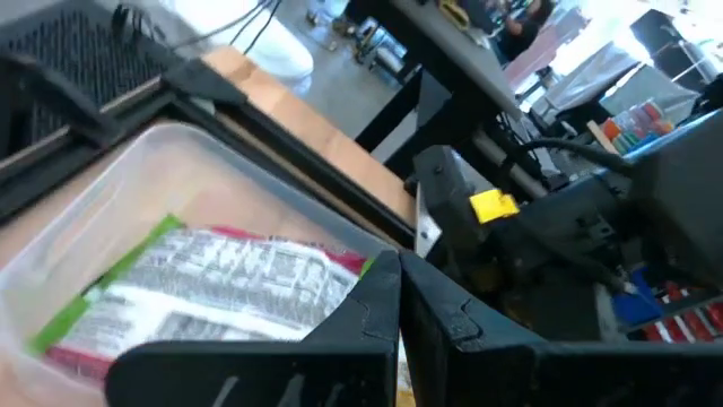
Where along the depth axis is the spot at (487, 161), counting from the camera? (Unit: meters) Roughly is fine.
about 0.73 m
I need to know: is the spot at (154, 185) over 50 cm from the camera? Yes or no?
no
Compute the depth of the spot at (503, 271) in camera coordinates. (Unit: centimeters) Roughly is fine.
about 21 cm
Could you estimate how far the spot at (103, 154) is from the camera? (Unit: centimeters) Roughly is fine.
about 25 cm
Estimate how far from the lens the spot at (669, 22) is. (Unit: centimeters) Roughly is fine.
about 322 cm
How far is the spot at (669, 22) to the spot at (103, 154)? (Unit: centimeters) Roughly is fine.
about 445 cm
